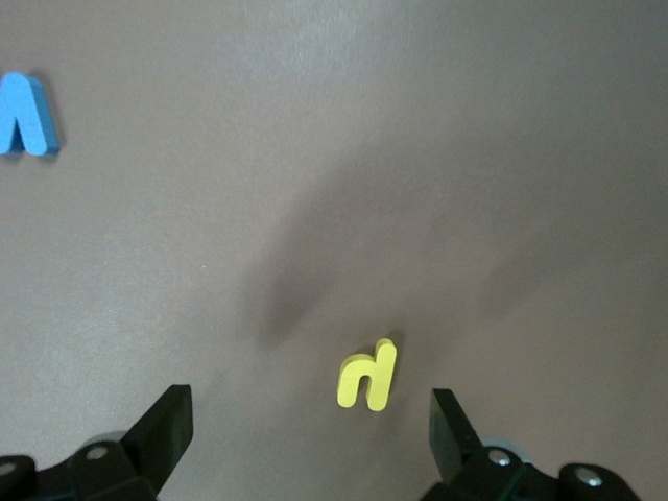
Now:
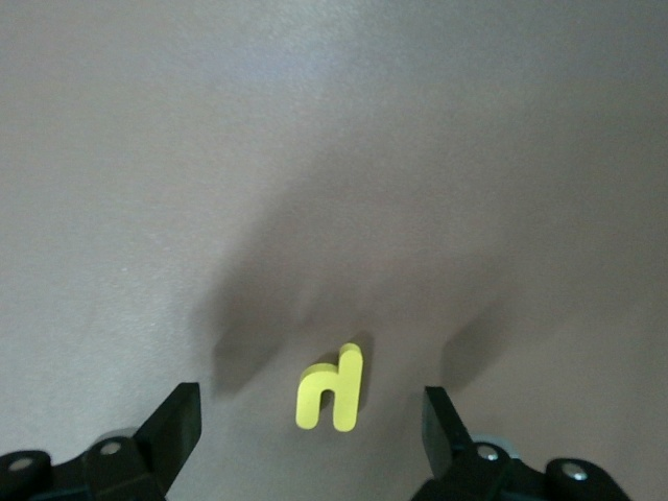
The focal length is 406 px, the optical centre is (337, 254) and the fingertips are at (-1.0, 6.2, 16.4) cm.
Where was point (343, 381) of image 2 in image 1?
[379, 369]
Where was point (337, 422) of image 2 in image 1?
[371, 403]
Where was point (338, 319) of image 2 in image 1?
[377, 318]
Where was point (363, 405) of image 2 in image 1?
[394, 389]
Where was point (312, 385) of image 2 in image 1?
[353, 371]
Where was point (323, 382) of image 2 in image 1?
[362, 369]
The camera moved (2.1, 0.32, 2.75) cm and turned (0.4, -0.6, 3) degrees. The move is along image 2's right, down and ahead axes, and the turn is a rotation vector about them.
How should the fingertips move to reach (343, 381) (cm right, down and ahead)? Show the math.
Match in image 1: (379, 369)
Lens distortion: small
Corrected for the turn = (379, 369) rotated by (-0.4, 0.6, -3) degrees = (389, 370)
Parallax in x = 389 - 343 = 46 px
Pixels from centre = 389 - 337 = 52 px
Depth = (focal length · move right - pixels from centre · move ahead) / parallax = (406 · 2.1 - 52 · 2.75) / 46 = (852.6 - 143) / 46 = 709.6 / 46 = 15.4 cm
Right of the camera = (x - centre x) · depth / focal length = (343 - 337) · 15.4 / 406 = 0.2 cm
Down from the camera = (y - centre y) · depth / focal length = (381 - 254) · 15.4 / 406 = 4.8 cm
Offset = (right, down, depth) - fingertips = (0.2, 4.8, 15.4) - (-1.0, 6.2, 16.4) = (1.2, -1.4, -1.0) cm
Between the fingers? maybe
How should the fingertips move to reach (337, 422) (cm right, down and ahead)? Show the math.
Match in image 1: (371, 403)
Lens distortion: small
Corrected for the turn = (371, 403) rotated by (-0.4, 0.6, -3) degrees = (383, 404)
Parallax in x = 383 - 337 = 46 px
Pixels from centre = 383 - 337 = 46 px
Depth = (focal length · move right - pixels from centre · move ahead) / parallax = (406 · 2.1 - 46 · 2.75) / 46 = (852.6 - 126.5) / 46 = 726.1 / 46 = 15.8 cm
Right of the camera = (x - centre x) · depth / focal length = (337 - 337) · 15.8 / 406 = 0.0 cm
Down from the camera = (y - centre y) · depth / focal length = (422 - 254) · 15.8 / 406 = 6.5 cm
Offset = (right, down, depth) - fingertips = (0.0, 6.5, 15.8) - (-1.0, 6.2, 16.4) = (1.0, 0.3, -0.6) cm
Between the fingers? yes
